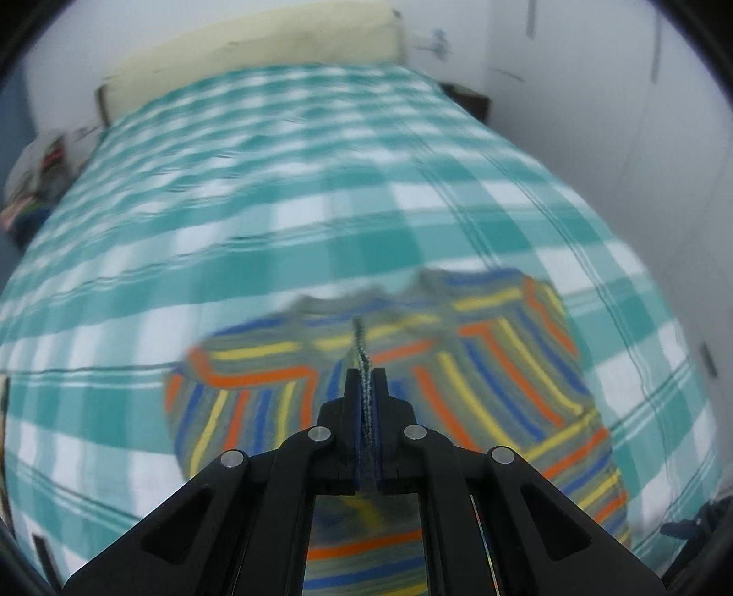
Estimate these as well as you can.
Question: Find the distance between the spot at column 488, row 442 and the camera. No need to be exact. Reply in plain English.
Answer: The depth of the spot at column 488, row 442 is 203 millimetres.

Question: Length of the straight line joining the spot at column 464, row 247 and the spot at column 545, row 451? No need to be exact. Reply in plain English.
Answer: The actual distance between the spot at column 464, row 247 and the spot at column 545, row 451 is close to 250 millimetres.

Question: Compare the depth of the spot at column 464, row 247 and the spot at column 545, row 451. Which is farther? Reply in plain English.
Answer: Looking at the spot at column 464, row 247 and the spot at column 545, row 451, the one further back is the spot at column 464, row 247.

